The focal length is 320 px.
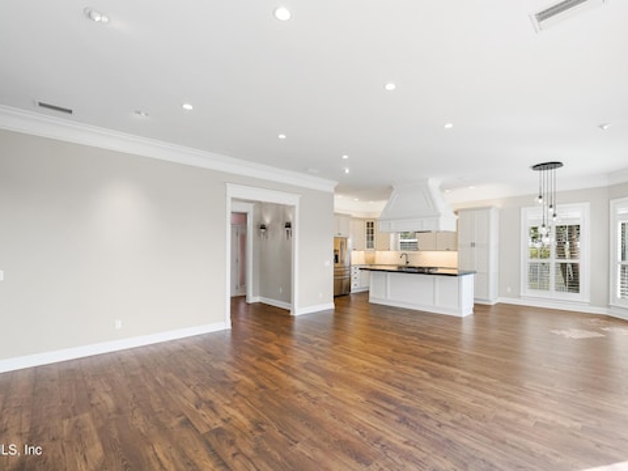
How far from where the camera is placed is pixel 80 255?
4.37 meters

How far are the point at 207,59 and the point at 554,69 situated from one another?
2.89 metres

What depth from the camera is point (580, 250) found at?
676cm

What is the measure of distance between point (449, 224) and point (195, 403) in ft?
19.8

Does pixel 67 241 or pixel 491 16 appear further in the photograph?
pixel 67 241

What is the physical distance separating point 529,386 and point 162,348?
4.57 m

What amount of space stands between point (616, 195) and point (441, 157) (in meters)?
4.23

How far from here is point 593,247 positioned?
21.6 feet

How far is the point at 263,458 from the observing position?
2.24 meters

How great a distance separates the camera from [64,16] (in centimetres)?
228

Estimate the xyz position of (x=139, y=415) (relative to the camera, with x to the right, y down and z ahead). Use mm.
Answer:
(-1470, 1534, 2895)

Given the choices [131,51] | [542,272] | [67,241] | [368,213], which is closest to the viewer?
[131,51]

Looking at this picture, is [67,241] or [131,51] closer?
[131,51]

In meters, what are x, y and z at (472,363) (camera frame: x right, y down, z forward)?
(2.01, 1.60, 3.90)

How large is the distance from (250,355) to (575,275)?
723cm

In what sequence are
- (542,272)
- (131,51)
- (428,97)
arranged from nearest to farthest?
(131,51) < (428,97) < (542,272)

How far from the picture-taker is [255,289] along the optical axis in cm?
852

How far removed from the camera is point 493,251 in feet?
26.2

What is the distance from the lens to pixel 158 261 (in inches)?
197

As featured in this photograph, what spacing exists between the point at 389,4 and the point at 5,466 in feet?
12.7

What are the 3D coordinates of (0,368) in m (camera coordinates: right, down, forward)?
(-3.45, 1.48, 3.90)

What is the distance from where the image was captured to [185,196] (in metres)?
5.27

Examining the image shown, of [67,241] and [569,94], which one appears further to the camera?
[67,241]
